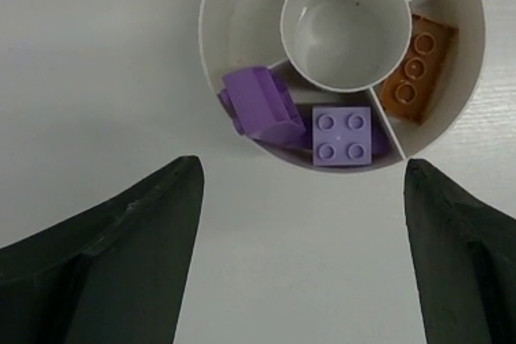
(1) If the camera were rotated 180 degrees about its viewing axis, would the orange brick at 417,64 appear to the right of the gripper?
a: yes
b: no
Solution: b
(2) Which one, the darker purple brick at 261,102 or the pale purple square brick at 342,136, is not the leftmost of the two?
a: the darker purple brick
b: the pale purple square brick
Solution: b
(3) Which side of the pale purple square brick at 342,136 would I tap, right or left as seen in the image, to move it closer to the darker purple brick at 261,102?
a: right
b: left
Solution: a
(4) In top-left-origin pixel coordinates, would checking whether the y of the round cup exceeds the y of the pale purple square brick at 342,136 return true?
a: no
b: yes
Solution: a
